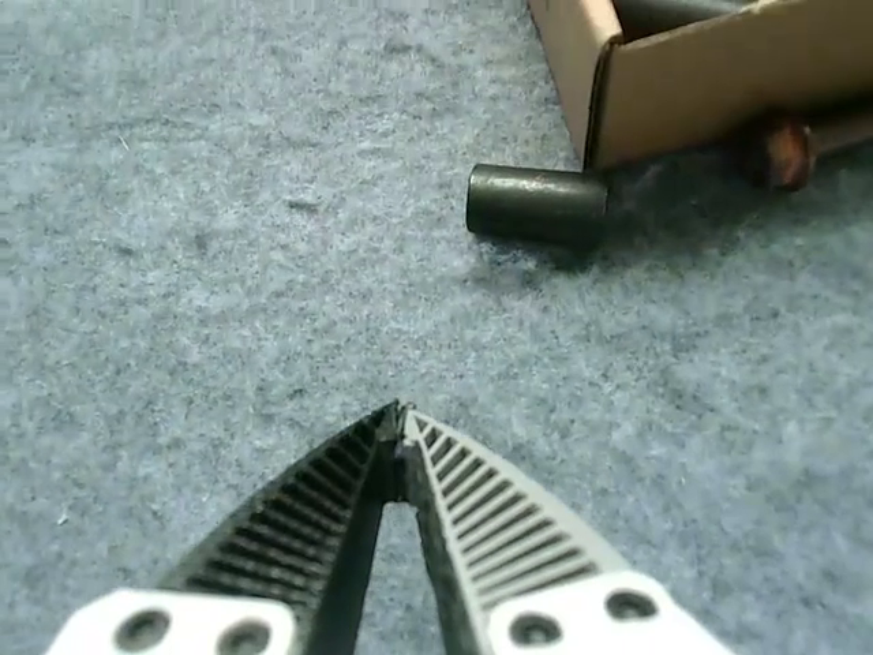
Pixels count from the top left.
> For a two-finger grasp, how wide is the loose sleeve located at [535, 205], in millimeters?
17 millimeters
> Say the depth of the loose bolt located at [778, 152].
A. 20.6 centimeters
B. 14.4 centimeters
B.
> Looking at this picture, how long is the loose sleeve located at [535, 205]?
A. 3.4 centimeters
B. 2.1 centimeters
A.
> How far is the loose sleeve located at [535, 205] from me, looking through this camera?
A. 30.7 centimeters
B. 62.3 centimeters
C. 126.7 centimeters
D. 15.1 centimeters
D.
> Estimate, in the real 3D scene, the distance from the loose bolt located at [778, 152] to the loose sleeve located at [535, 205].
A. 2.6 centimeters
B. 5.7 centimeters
B.
